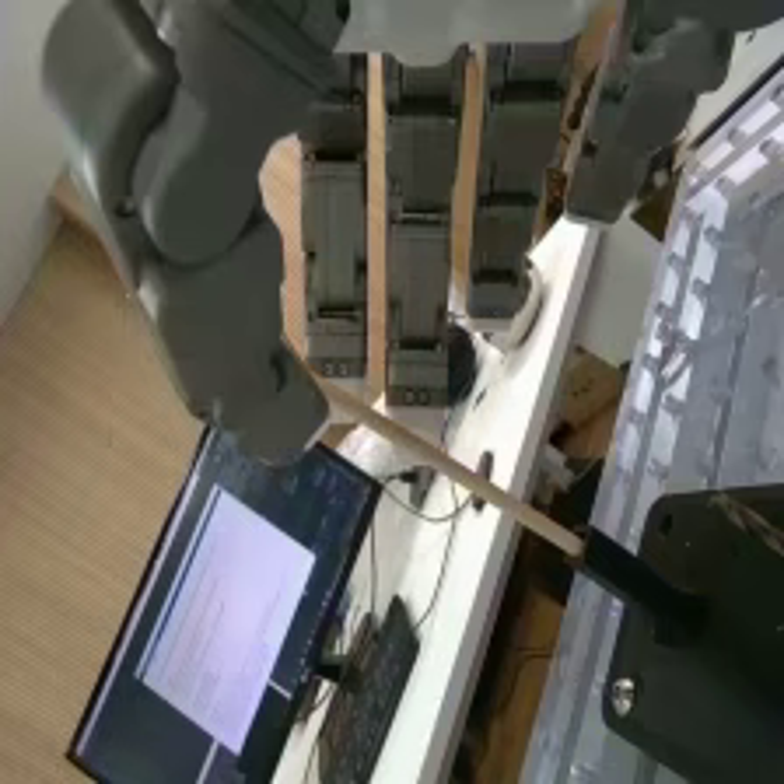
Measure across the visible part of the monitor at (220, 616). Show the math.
True size ≈ 32.3 cm
Edges: (142, 584), (316, 657)
Size in pixels = sqrt((316 - 142)^2 + (657 - 584)^2) = 189 px
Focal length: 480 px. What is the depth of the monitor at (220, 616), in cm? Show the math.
Depth = focal length * true size / size in pixels = 480 * 32.3 / 189 = 82.0 cm
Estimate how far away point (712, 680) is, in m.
0.142
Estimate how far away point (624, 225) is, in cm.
66.3
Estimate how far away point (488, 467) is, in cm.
62.6
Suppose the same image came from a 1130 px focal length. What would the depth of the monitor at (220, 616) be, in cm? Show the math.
Depth = focal length * true size / size in pixels = 1130 * 32.3 / 189 = 193.1 cm
